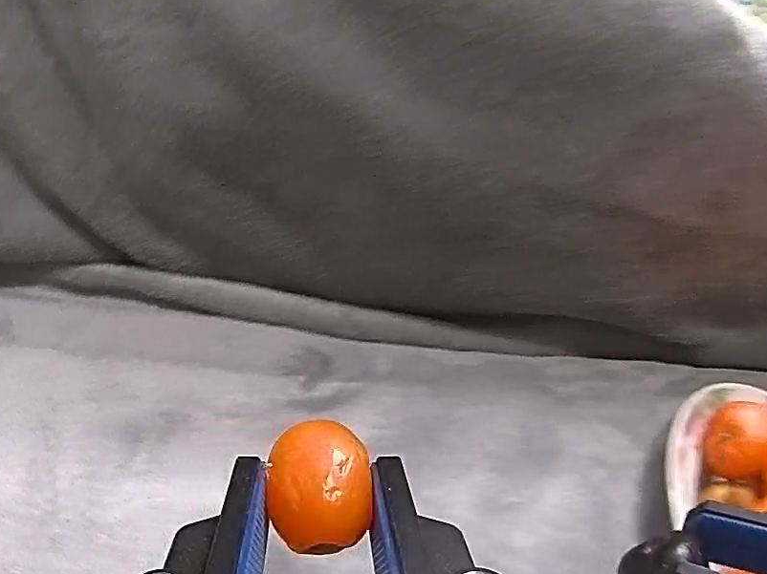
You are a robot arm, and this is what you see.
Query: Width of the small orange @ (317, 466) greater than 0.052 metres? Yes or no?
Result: No
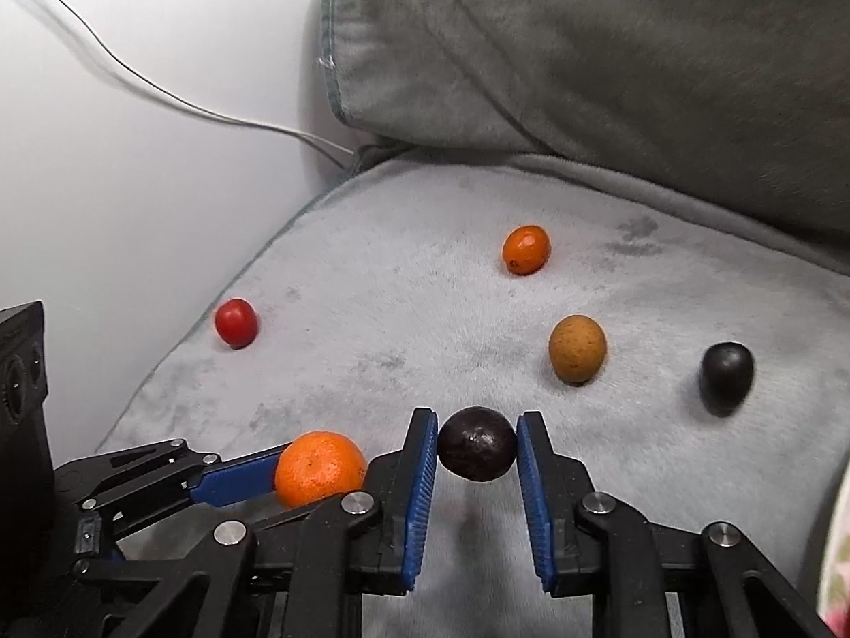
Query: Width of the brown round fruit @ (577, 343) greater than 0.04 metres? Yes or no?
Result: No
